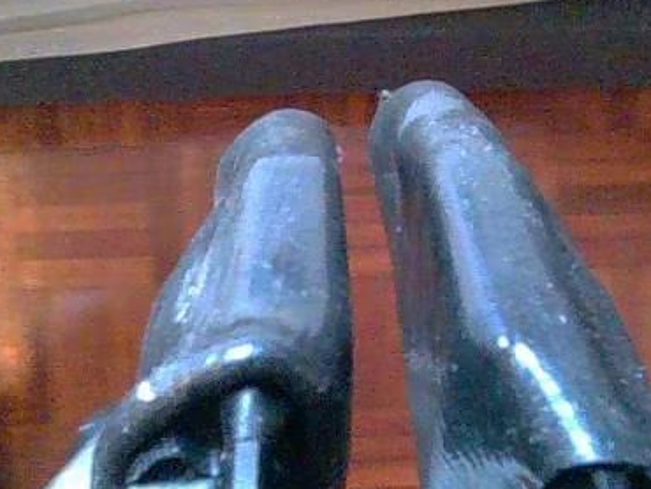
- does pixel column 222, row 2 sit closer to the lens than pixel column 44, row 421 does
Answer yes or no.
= Yes.
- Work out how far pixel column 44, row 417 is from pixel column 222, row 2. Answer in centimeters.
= 47
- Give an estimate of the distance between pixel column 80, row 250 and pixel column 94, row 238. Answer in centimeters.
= 2
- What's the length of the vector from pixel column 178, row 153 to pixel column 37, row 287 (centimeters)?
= 19
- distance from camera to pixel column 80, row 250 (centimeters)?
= 67
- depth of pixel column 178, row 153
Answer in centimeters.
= 66
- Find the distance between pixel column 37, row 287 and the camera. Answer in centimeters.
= 68
